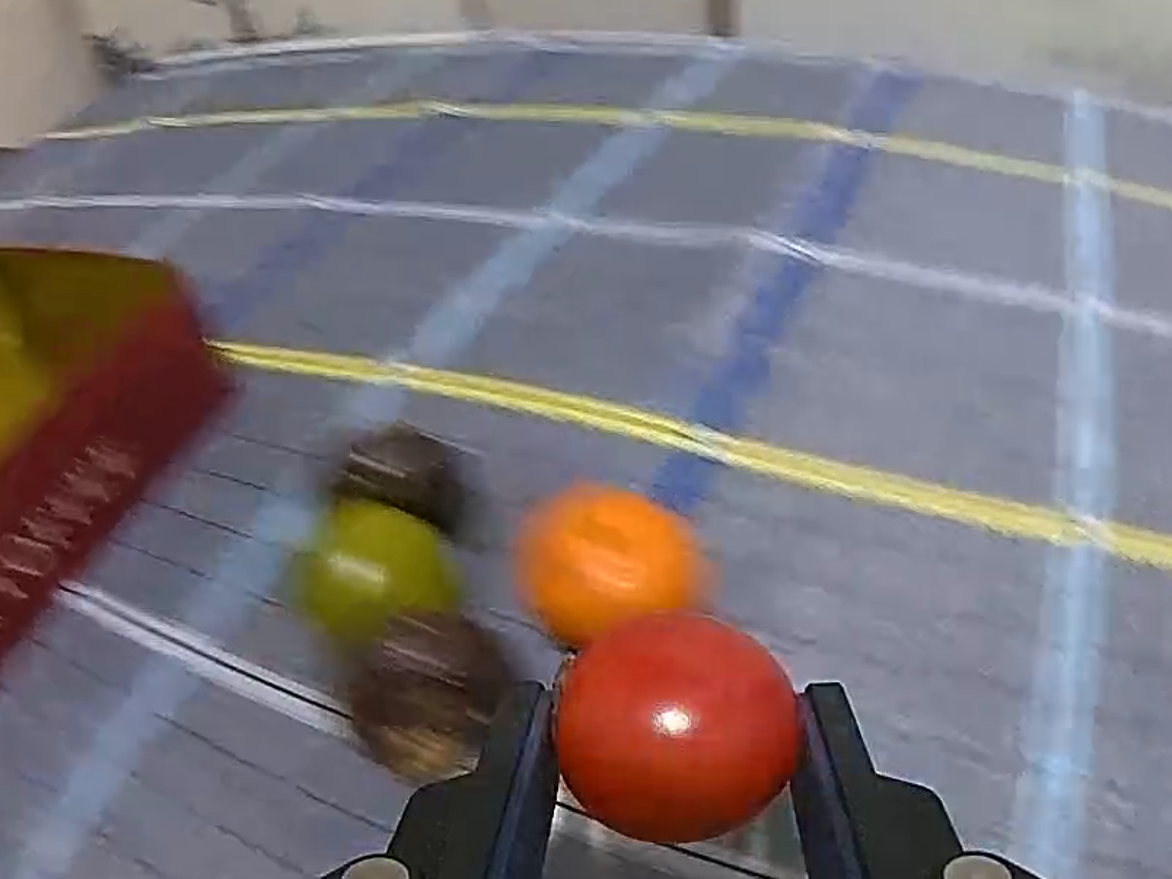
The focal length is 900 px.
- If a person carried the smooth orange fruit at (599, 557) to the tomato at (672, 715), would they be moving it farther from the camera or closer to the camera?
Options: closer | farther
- closer
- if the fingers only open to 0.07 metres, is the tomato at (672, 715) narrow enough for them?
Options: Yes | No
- Yes
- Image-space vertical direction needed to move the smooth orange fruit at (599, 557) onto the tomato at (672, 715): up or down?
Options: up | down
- down
